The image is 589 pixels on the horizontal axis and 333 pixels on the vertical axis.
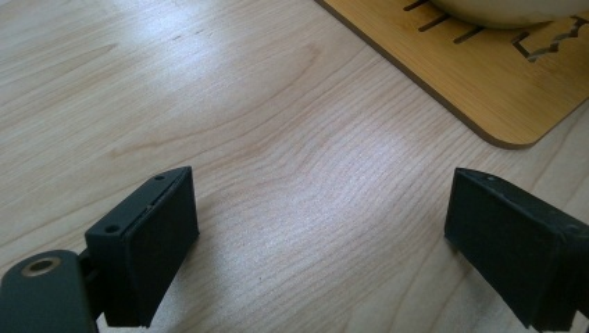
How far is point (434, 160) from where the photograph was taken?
11.1 cm

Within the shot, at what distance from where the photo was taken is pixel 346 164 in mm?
110

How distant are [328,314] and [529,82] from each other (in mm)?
125

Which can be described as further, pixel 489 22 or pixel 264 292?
pixel 489 22

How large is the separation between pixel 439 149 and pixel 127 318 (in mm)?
110

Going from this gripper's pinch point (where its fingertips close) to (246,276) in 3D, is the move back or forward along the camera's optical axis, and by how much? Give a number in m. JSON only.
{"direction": "back", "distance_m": 0.021}

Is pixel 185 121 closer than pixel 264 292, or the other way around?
pixel 264 292

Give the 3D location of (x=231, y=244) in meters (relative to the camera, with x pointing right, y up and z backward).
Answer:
(-0.020, -0.025, -0.096)

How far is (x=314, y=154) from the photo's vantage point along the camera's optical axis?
0.112 meters

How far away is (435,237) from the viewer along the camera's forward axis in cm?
9.8

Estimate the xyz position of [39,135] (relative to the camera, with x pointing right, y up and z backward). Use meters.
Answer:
(-0.098, 0.012, -0.115)

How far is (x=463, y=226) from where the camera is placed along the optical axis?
0.266 feet

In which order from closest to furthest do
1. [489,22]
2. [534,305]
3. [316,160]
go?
[534,305], [316,160], [489,22]

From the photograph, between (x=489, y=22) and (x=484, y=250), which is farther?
(x=489, y=22)

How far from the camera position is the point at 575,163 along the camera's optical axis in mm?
111

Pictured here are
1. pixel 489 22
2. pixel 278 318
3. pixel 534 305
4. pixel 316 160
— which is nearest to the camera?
pixel 534 305

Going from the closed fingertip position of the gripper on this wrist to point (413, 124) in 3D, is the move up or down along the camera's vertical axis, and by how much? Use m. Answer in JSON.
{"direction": "up", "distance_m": 0.023}

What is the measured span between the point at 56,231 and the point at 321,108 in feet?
0.336

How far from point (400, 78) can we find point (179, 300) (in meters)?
0.119

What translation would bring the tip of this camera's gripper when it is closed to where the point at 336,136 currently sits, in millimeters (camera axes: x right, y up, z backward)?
(6, 18, -3)

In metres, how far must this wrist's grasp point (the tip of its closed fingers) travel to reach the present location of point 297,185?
0.011

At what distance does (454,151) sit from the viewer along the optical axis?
113 millimetres

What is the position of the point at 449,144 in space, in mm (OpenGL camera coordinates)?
(60, 8, -114)

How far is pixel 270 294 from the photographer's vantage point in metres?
0.089

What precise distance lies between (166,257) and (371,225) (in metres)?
0.063

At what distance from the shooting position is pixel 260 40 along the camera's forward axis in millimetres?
140

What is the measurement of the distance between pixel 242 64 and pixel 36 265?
10.4 cm
